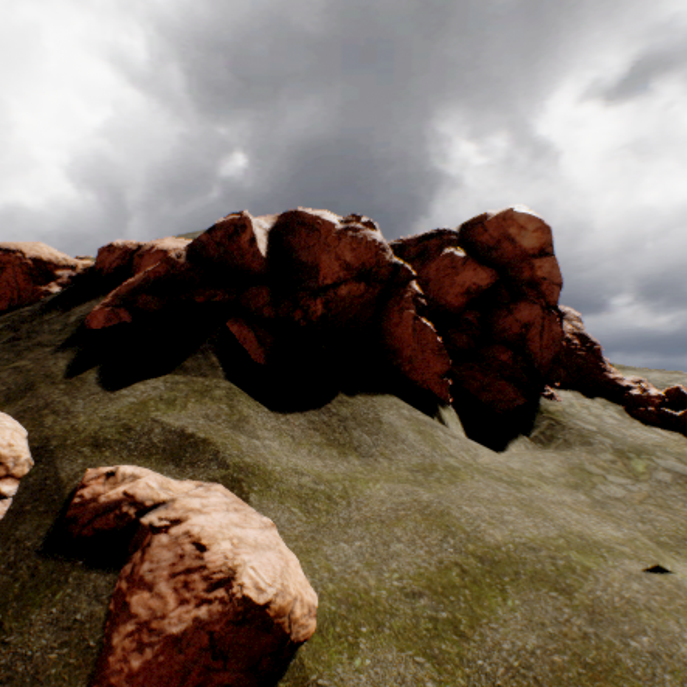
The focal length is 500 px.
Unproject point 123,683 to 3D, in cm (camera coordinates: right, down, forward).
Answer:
(-252, 388, 507)

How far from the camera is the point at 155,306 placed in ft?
47.3

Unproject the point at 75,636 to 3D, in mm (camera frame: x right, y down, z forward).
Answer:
(-3486, 3799, 5764)

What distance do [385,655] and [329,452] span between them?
18.2 feet

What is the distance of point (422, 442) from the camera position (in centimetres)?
1292

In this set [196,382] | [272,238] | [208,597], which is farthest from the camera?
[272,238]

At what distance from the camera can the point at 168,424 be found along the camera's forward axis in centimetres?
1001

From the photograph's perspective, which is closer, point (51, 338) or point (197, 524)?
point (197, 524)

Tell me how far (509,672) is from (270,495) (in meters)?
4.52

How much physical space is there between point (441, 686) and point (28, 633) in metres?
5.44

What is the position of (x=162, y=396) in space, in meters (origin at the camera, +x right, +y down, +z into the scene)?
(-4.25, 1.24, 11.15)

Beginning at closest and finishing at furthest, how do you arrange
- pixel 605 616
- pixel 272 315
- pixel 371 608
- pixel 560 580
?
pixel 371 608
pixel 605 616
pixel 560 580
pixel 272 315

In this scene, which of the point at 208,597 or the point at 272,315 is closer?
the point at 208,597

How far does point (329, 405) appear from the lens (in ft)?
41.6

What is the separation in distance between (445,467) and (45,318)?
14169 mm

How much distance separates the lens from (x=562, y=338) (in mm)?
24544

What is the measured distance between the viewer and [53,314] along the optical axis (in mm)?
16815

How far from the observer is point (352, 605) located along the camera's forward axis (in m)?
6.55

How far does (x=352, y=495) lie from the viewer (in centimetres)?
960

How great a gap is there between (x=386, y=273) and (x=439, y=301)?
7.65 m

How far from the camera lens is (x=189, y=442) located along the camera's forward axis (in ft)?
31.5

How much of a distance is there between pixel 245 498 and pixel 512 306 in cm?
1771

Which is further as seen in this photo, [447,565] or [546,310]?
[546,310]
